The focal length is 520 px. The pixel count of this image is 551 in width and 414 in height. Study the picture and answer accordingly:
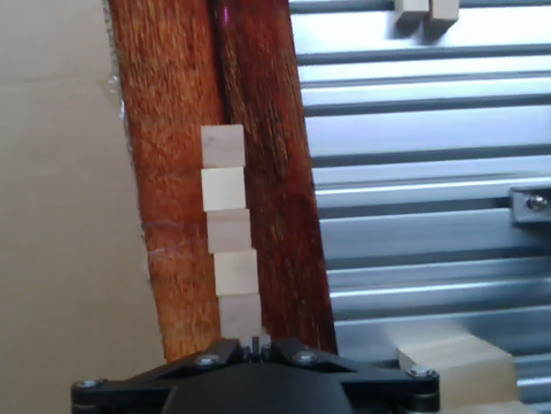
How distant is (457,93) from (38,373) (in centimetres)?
36.5

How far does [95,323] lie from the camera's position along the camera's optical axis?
36.2 centimetres

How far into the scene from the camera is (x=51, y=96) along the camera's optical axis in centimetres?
35.6

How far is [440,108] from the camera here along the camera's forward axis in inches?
15.60

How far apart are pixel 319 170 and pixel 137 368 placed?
0.193 m

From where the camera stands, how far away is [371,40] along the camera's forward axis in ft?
1.276

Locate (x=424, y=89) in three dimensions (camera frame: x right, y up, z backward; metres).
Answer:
(0.112, 0.089, -0.395)

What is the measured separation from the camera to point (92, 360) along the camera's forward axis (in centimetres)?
36.2

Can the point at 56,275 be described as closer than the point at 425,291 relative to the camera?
Yes

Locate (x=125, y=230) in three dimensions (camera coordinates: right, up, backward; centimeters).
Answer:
(-10.6, -1.7, -36.4)

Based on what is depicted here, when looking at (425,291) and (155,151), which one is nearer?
(155,151)

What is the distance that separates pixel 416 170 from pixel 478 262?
86 mm

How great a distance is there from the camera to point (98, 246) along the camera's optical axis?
0.362 m

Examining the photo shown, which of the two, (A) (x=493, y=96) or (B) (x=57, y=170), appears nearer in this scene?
(B) (x=57, y=170)

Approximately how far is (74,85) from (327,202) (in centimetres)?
19.9

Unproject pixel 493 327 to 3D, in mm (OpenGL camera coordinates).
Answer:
(167, -92, -405)

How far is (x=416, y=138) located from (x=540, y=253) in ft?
0.433

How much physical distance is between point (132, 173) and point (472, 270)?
265 mm

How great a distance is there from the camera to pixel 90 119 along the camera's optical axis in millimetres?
360

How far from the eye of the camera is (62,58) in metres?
0.356

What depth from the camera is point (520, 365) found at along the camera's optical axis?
0.409 metres
